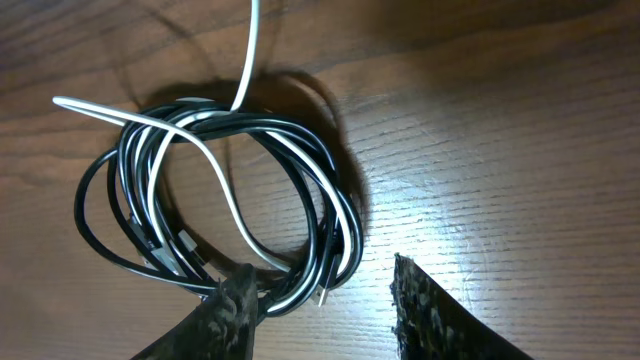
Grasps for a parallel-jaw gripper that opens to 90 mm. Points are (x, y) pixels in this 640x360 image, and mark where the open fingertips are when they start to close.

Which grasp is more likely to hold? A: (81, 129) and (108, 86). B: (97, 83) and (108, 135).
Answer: B

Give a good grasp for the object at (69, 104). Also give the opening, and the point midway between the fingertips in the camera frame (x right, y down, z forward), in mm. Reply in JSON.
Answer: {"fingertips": [[101, 78], [113, 140]], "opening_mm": 34, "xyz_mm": [-114, -37, 176]}

